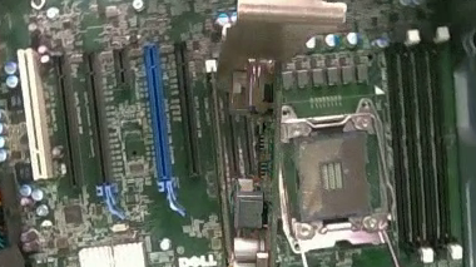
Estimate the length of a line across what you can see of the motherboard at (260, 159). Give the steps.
Real size ≈ 30.2 cm
Edges: (20, 188), (455, 136)
Size in pixels = √((455 - 20)² + (188 - 136)²) = 438 px
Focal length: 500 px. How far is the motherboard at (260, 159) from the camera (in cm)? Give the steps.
Depth = focal length · real size / size in pixels = 500 · 30.2 / 438 = 34.5 cm
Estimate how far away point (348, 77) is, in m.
0.334
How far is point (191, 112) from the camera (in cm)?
33.5
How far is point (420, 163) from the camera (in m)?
0.344
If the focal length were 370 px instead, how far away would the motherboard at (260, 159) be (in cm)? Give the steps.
Depth = focal length · real size / size in pixels = 370 · 30.2 / 438 = 25.5 cm
